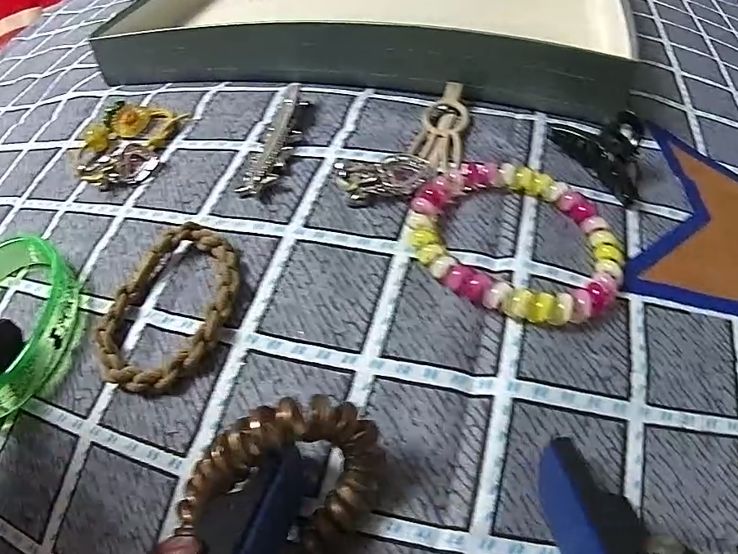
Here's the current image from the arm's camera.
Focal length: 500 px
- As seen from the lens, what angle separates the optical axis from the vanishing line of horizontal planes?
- 53°
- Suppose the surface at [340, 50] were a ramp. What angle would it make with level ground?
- 88°
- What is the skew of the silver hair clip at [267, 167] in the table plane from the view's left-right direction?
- 80°
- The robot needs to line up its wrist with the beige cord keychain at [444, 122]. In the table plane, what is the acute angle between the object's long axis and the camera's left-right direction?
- 76°
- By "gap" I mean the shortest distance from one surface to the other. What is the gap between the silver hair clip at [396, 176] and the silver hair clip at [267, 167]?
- 2.0 cm
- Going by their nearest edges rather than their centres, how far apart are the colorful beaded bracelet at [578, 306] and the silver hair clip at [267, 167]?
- 5.4 cm
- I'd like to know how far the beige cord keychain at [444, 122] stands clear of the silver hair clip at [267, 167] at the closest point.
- 4.7 cm
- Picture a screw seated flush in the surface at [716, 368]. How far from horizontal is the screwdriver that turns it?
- 90°
